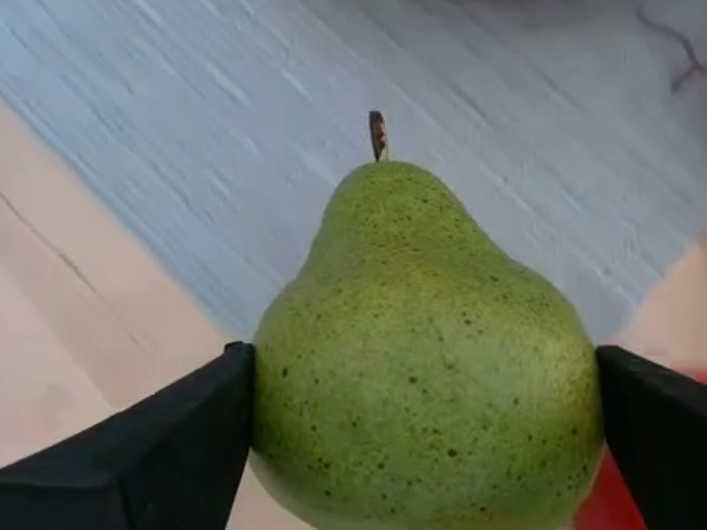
camera-nearest of point (517,413) and point (248,82): point (517,413)
point (688,356) depth value: 203 mm
point-to-point distance point (248,82)–point (405,13): 76 mm
depth margin point (675,353) over point (643,442): 117 mm
point (86,350) / point (517,413) distance: 176 mm
point (86,350) camera range: 204 mm
d(point (688,356), point (675,353)): 5 mm
